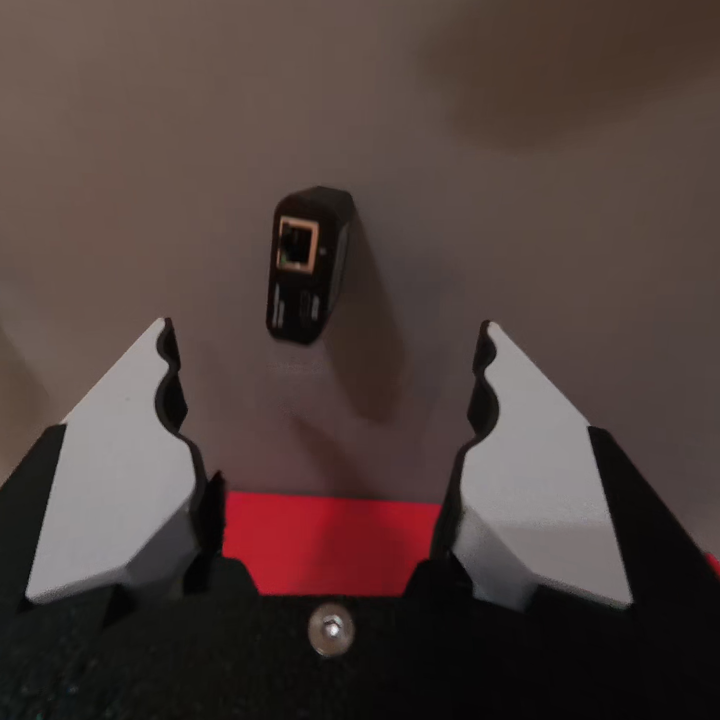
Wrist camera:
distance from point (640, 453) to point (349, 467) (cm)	15
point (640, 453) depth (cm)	22
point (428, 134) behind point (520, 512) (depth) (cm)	9
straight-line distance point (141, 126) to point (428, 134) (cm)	12
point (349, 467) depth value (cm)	24
